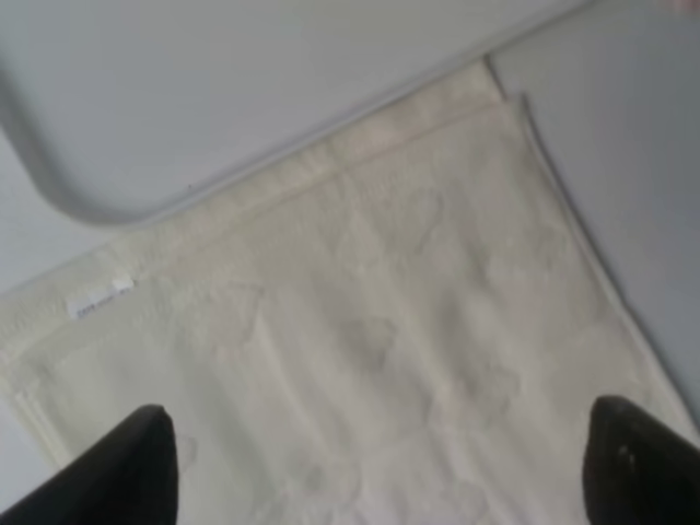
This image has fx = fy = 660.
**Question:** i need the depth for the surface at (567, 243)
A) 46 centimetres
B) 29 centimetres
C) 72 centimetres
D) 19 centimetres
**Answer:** B

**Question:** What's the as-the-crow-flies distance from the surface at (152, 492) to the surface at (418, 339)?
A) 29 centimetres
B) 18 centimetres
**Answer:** B

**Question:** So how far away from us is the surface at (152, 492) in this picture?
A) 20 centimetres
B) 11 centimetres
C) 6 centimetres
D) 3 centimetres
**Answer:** B

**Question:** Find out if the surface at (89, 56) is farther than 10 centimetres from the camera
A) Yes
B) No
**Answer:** A

